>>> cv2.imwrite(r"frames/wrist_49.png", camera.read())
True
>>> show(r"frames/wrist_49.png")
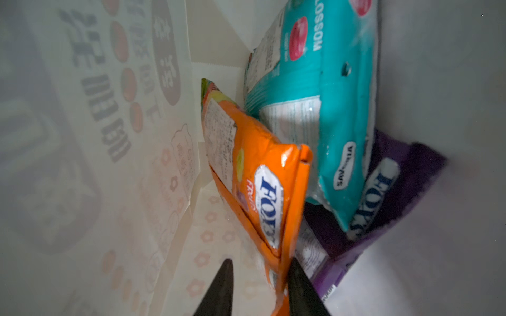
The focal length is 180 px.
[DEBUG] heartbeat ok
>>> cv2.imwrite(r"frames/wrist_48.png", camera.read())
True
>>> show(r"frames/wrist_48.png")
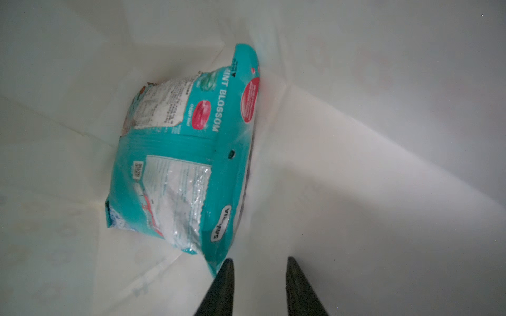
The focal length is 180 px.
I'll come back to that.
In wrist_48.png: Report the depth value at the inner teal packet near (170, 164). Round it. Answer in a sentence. As far as I can tell, the inner teal packet near (170, 164) is 11cm from the camera.
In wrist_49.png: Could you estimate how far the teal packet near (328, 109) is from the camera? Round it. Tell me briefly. The teal packet near (328, 109) is at a depth of 8cm.
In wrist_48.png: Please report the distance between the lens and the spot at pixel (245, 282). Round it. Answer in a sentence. From where the picture was taken, the spot at pixel (245, 282) is about 13cm away.
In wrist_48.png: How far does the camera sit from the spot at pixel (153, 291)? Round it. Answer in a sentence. The distance between the lens and the spot at pixel (153, 291) is 16cm.
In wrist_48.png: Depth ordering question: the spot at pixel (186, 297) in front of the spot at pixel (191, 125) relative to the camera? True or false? false
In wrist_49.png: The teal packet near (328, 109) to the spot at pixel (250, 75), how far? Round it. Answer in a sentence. A straight line from the teal packet near (328, 109) to the spot at pixel (250, 75) would be 7cm long.
